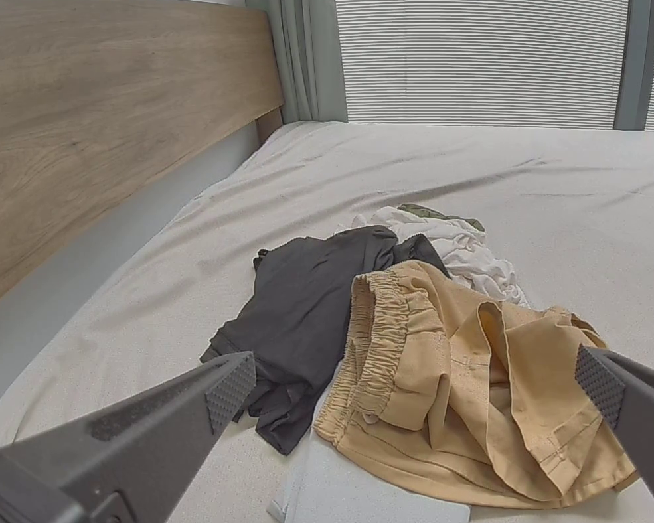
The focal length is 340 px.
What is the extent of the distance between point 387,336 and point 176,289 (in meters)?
0.39

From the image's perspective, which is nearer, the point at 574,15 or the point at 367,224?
the point at 367,224

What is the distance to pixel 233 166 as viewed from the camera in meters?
1.16

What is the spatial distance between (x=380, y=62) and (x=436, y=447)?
1.42 metres

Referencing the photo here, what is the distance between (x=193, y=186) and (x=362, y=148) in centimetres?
51.6

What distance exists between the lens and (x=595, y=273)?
462mm

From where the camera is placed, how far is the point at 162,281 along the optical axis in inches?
22.68

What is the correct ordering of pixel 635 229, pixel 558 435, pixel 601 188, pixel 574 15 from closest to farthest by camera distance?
1. pixel 558 435
2. pixel 635 229
3. pixel 601 188
4. pixel 574 15

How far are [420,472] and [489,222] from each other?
49.6cm

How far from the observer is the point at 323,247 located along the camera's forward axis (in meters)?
0.56

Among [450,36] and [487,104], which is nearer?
[450,36]

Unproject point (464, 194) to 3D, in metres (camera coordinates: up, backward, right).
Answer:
(0.145, -0.724, 0.308)

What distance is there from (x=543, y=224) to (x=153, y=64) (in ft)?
2.97

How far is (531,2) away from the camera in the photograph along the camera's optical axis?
39.01 inches

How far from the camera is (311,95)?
4.289 feet

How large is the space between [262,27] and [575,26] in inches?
52.86

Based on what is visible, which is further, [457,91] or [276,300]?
[457,91]

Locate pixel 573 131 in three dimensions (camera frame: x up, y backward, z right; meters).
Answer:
(0.489, -1.073, 0.973)

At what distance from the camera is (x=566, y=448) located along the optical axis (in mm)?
247

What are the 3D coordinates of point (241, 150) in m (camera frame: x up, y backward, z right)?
(0.390, -1.226, -0.323)

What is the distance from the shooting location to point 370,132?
1193 millimetres

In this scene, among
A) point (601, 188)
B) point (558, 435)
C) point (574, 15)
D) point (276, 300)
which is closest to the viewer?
point (558, 435)

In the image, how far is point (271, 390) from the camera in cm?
36.7
